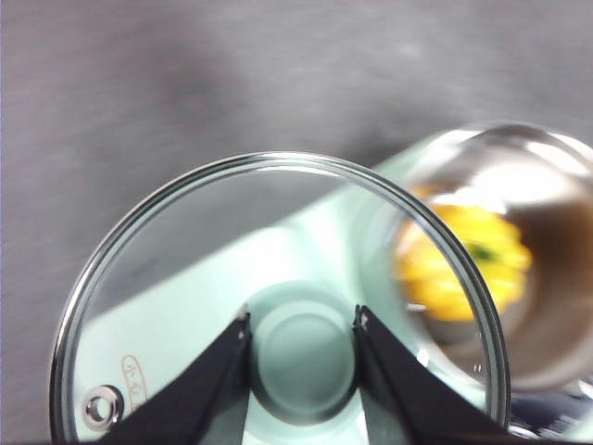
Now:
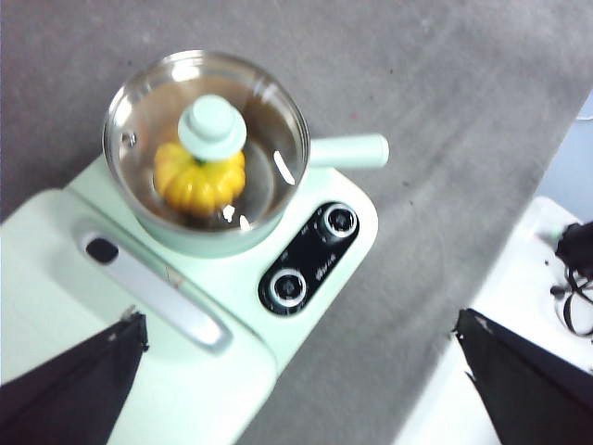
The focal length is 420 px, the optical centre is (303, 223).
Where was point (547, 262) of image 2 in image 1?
out of view
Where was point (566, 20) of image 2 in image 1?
out of view
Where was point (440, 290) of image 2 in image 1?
out of view
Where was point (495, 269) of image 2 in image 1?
out of view
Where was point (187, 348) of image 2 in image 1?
out of view
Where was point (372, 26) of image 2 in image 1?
out of view
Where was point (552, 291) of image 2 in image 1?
out of view
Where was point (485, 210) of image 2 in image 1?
out of view
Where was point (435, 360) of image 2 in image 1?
out of view
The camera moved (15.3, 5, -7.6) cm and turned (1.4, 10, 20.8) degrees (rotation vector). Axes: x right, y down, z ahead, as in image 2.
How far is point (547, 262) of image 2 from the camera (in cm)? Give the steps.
Same point in image 1: out of view, so can't triangulate
Estimated depth ≈ 52.4 cm
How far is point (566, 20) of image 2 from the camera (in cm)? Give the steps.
Same point in image 1: out of view, so can't triangulate
Estimated depth ≈ 65.2 cm
